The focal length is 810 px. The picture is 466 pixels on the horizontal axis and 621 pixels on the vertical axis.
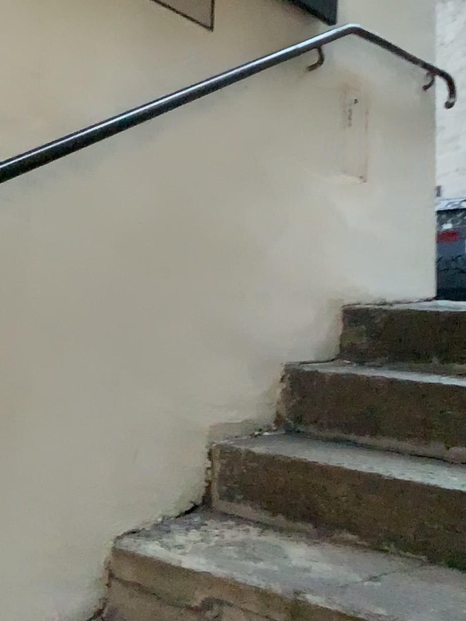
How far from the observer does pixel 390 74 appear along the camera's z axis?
8.94 ft

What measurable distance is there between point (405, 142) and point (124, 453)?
5.45ft

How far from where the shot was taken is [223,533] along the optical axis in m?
1.79

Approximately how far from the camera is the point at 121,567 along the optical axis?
1712 mm

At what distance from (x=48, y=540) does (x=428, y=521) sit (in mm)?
736

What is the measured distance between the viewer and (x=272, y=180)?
2.25m

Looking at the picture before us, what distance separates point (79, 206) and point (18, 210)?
0.52 ft

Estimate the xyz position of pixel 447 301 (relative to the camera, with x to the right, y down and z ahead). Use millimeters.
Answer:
(639, -25, 2399)

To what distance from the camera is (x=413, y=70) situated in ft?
9.26

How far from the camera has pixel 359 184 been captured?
2620mm

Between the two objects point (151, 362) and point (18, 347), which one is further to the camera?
point (151, 362)

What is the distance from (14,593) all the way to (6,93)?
0.93m

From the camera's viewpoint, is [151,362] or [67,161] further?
[151,362]

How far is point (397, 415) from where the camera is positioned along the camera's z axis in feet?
6.51

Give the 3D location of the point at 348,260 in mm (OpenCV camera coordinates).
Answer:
(366, -160, 2555)

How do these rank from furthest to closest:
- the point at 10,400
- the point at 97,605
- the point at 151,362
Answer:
the point at 151,362 → the point at 97,605 → the point at 10,400

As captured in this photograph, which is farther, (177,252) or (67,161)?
(177,252)

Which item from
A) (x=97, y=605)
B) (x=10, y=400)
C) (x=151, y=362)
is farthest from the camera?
(x=151, y=362)

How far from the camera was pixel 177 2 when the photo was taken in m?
1.92

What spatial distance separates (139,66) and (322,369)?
919mm

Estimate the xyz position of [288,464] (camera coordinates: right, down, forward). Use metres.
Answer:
(0.12, 0.34, 1.86)

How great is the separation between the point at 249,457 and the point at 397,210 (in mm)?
1283

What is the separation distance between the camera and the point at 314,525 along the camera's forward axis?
1.78m
